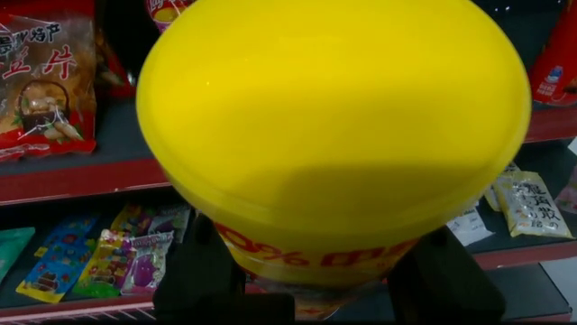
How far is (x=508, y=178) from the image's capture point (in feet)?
2.54

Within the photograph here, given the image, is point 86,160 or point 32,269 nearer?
point 86,160

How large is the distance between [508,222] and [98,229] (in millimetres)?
1065

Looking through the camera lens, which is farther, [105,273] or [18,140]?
[105,273]

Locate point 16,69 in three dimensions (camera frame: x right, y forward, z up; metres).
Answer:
(-0.384, 0.407, 0.141)

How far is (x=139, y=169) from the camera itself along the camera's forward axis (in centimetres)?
37.7

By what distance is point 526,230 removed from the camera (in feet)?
2.25

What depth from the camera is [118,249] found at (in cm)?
74.2

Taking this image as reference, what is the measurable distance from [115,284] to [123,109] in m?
0.46

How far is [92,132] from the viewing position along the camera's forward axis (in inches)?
16.02

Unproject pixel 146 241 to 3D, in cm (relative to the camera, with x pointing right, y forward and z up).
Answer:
(-35.7, 72.7, -17.8)

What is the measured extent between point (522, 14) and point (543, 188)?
0.45 meters

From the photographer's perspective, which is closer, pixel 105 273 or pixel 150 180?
pixel 150 180

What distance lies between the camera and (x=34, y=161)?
1.294 ft

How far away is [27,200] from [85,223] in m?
0.50

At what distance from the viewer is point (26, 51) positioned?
0.41m

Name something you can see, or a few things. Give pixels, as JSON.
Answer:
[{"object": "yellow-lid can", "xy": [334, 135]}]

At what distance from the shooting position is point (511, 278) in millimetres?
1019
